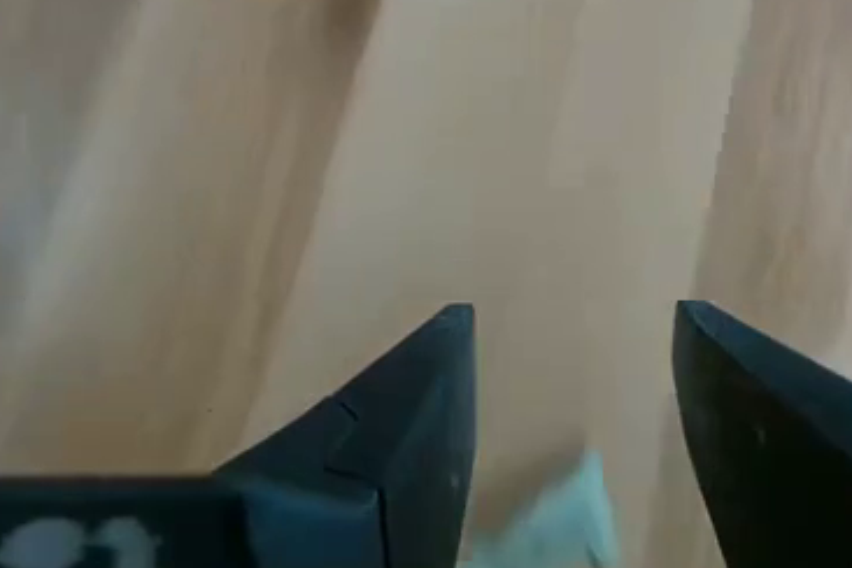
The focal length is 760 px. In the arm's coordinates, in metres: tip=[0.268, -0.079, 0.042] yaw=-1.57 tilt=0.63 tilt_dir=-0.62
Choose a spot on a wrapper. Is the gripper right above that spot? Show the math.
Wrapper: at (538, 536)
Spot straight below the gripper: (469, 333)
Gap right in the picture ≈ 0.016 m
Gap up in the picture ≈ -0.042 m
Picture right, in the arm's axes = (cos(yaw), sin(yaw)) = (cos(-1.57), sin(-1.57)) = (0.001, -1.000)
Picture up, in the arm's axes = (-sin(yaw), cos(yaw)) = (1.000, 0.001)
Move = gap right × picture right + gap up × picture up = 0.016 × (0.001, -1.000) + (-0.042) × (1.000, 0.001) = (-0.042, -0.016) m
Goal = tip + move = (0.268, -0.079) + (-0.042, -0.016) = (0.226, -0.095) m
Distance to move = √((-0.042)² + (-0.016)²) = 0.045 m
Lined up (within 0.02 m)? 0.045 ≥ 0.02, so no
